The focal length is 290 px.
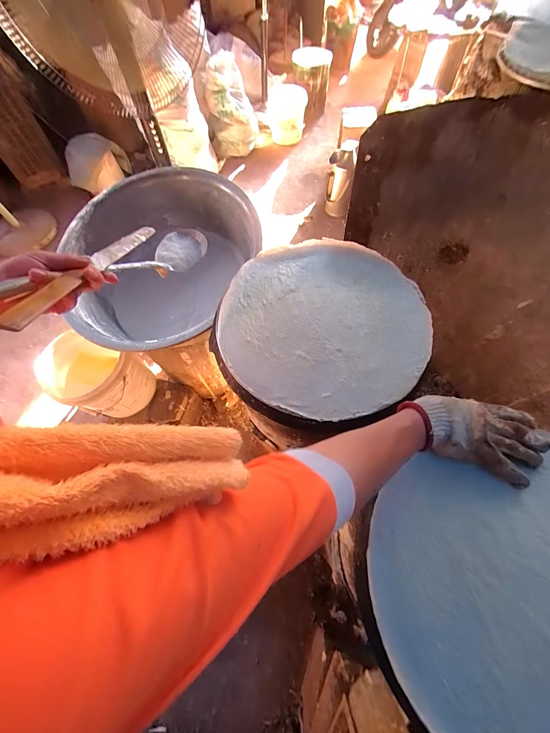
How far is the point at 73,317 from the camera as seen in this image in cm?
69.8

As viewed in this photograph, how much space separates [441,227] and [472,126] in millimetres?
268

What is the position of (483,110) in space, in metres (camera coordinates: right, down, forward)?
(0.374, -0.460, 0.512)

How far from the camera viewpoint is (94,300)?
0.827 meters

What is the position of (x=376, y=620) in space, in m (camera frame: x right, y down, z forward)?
(0.115, 0.288, 0.324)

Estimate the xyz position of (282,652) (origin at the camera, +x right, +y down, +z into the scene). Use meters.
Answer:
(0.025, 0.946, 0.943)

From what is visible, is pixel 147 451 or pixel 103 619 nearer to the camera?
pixel 103 619

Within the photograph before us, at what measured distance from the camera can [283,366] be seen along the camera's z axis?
46.7 centimetres

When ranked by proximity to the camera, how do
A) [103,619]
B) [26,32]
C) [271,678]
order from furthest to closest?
[271,678] > [26,32] > [103,619]

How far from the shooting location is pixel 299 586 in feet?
3.340

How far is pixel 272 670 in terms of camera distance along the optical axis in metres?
0.928

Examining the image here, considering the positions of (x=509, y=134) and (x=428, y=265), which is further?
(x=428, y=265)

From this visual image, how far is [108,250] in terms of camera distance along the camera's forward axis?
435mm

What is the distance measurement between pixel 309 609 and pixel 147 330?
3.601ft

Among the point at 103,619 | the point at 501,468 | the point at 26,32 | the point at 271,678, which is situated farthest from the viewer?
the point at 271,678

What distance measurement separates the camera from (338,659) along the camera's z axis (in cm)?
71.4

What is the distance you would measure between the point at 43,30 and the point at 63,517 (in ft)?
4.095

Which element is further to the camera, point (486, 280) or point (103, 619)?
point (486, 280)

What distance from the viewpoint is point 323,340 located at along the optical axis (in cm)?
48.0

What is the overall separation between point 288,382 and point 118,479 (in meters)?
0.336

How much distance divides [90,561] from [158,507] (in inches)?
1.34

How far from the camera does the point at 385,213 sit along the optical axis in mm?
808

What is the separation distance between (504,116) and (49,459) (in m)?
0.797
